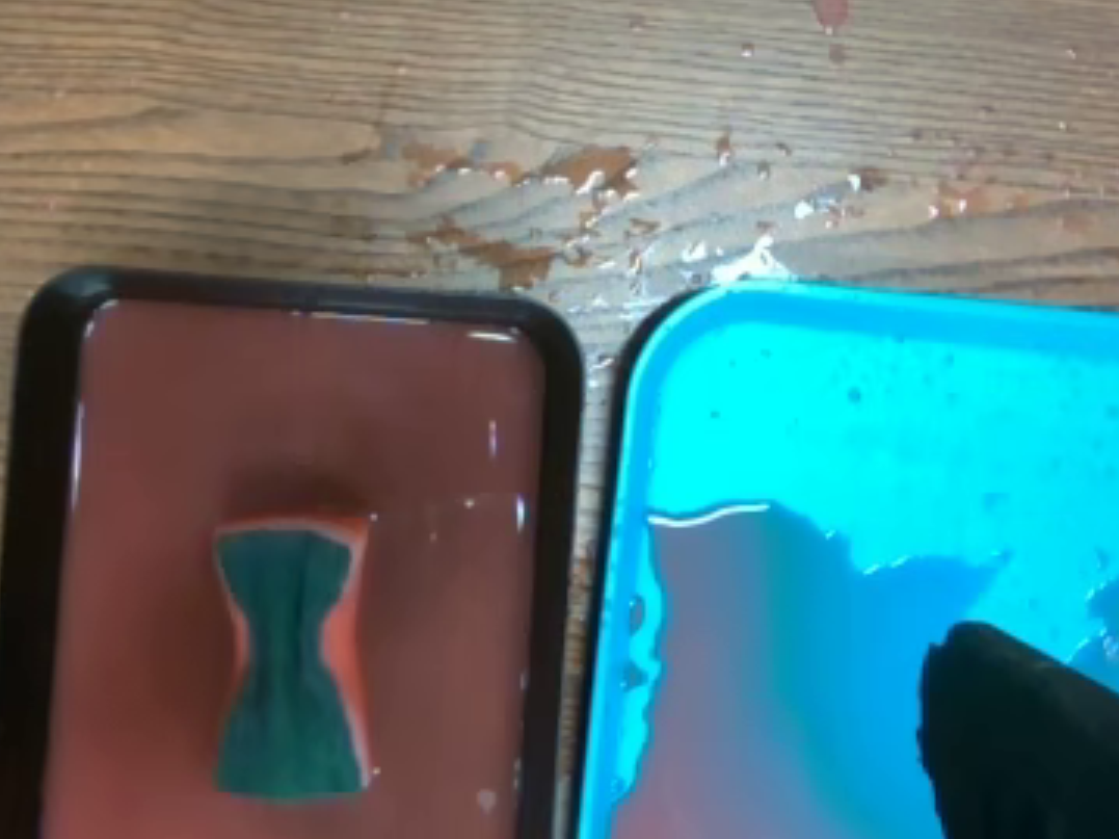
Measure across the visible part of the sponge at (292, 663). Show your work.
True size: about 9.2 cm
Edges: (292, 519), (292, 800)
Apparent size = 800 - 519 = 281 px
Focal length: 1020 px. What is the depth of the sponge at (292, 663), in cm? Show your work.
Depth = focal length * true size / apparent size = 1020 * 9.2 / 281 = 33.4 cm
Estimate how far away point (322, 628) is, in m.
0.341
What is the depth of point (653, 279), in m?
0.375
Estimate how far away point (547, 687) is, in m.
0.363
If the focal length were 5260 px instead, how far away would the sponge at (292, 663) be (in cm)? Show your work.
Depth = focal length * true size / apparent size = 5260 * 9.2 / 281 = 172.2 cm
